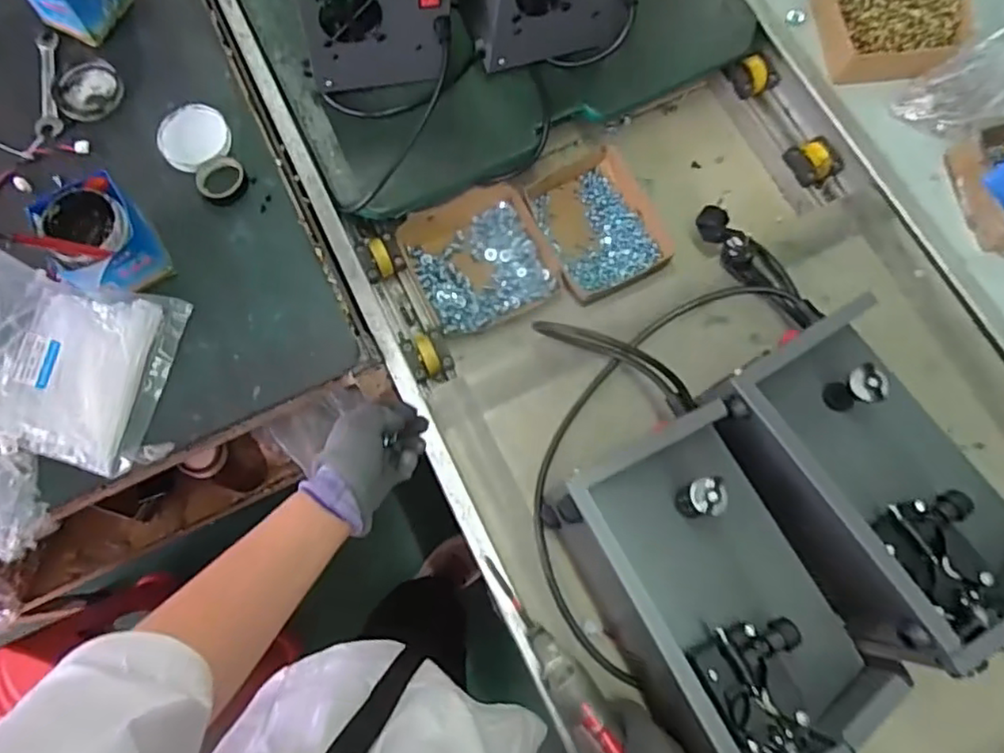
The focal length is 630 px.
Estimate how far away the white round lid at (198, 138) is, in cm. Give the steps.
Edge pixels: (156, 138), (232, 138)
Physical size across the view ≈ 9.6 cm
Size in pixels = 232 - 156 = 76 px
Distance from the camera = focal length · physical size / size in pixels = 630 · 9.6 / 76 = 79.6 cm
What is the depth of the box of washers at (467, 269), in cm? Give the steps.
Edge pixels: (414, 286), (541, 234)
Physical size across the view ≈ 17.8 cm
Size in pixels = √((541 - 414)² + (286 - 234)²) = 137 px
Distance from the camera = focal length · physical size / size in pixels = 630 · 17.8 / 137 = 81.9 cm
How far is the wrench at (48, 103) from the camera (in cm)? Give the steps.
Edge pixels: (48, 28), (46, 141)
Physical size across the view ≈ 14.7 cm
Size in pixels = √((48 - 46)² + (141 - 28)²) = 113 px
Distance from the camera = focal length · physical size / size in pixels = 630 · 14.7 / 113 = 82.0 cm
